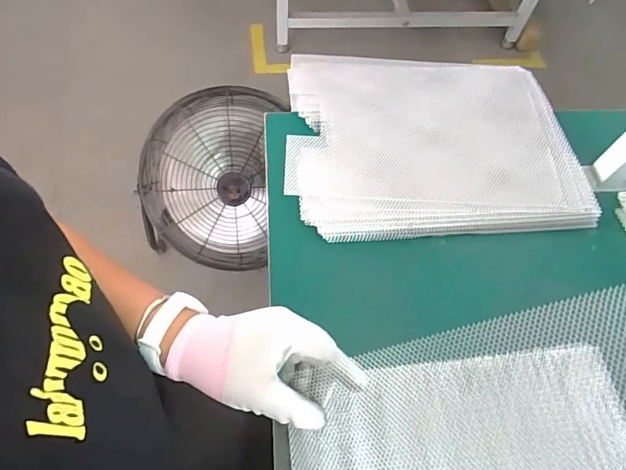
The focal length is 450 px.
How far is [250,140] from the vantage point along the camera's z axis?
1048mm

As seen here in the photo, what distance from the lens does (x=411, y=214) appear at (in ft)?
1.676

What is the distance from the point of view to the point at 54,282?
0.797ft

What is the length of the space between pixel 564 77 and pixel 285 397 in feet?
7.895

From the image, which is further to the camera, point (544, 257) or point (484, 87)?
point (484, 87)

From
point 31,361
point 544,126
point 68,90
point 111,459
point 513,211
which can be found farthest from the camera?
point 68,90

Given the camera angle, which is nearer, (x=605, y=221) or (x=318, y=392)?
(x=318, y=392)

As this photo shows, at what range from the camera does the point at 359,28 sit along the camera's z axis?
160.5 centimetres

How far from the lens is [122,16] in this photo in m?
1.900

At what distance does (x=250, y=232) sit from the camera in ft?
3.602

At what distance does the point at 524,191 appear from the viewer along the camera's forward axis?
1.739 feet

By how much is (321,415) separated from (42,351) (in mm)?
206

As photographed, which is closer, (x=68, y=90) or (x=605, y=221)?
(x=605, y=221)

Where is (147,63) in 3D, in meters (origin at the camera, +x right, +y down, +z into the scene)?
(-0.667, -0.692, 1.802)

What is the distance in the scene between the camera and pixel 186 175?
103.9 centimetres

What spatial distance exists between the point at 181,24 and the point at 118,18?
266 millimetres

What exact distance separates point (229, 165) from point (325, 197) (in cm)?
58.6

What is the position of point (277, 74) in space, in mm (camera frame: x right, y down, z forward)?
(-131, -600, 1664)

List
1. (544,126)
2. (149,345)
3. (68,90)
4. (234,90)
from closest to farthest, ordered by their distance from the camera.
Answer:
(149,345) < (544,126) < (234,90) < (68,90)

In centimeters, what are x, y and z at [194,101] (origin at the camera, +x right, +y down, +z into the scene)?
(-27.8, -31.1, 104.5)

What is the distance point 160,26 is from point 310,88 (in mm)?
1584

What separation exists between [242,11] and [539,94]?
5.262 ft

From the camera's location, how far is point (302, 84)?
0.598 meters
